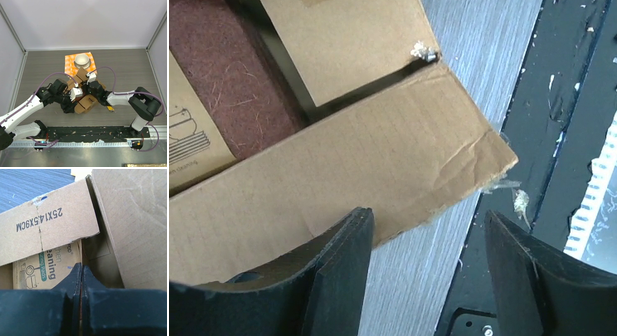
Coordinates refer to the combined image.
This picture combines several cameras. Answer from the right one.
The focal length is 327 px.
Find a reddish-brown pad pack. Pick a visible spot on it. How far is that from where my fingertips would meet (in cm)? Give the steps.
Where the fingertips would meet: at (427, 214), depth ≈ 14.9 cm
Reddish-brown pad pack: at (218, 83), depth ≈ 18.4 cm
Forward = object depth - fingertip depth = 18.4 - 14.9 = 3.5 cm
Right of the fingertips ≈ -12.0 cm
Down from the fingertips ≈ -7.1 cm
Total distance = √(forward² + right² + down²) = √(3.5² + (-12.0)² + (-7.1)²) = 14.4 cm
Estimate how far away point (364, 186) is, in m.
0.163
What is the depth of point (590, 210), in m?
0.325
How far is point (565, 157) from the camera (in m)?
0.308
